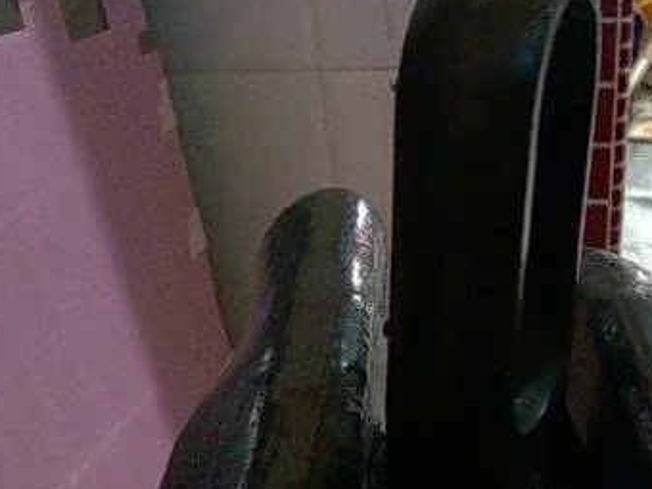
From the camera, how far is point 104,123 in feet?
1.652

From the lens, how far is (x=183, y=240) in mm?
598

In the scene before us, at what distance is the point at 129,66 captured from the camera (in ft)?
1.744

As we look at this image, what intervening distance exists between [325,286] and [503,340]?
21 millimetres

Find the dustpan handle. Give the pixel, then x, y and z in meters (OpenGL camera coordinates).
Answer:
[497,146], at (0.014, 0.008, -0.061)

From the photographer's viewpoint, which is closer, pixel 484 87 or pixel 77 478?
pixel 484 87

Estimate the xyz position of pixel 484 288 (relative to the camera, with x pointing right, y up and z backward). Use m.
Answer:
(0.013, -0.003, -0.062)

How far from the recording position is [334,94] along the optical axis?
660 millimetres

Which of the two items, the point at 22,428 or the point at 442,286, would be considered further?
the point at 22,428

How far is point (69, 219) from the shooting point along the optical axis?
0.470m

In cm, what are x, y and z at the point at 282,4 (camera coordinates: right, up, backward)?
(-3.4, 19.3, -63.2)

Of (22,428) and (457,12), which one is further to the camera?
(22,428)

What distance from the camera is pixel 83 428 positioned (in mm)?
477

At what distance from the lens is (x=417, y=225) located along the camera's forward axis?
2.49 inches

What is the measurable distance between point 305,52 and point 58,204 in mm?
269

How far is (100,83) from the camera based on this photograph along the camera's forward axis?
50.0 centimetres
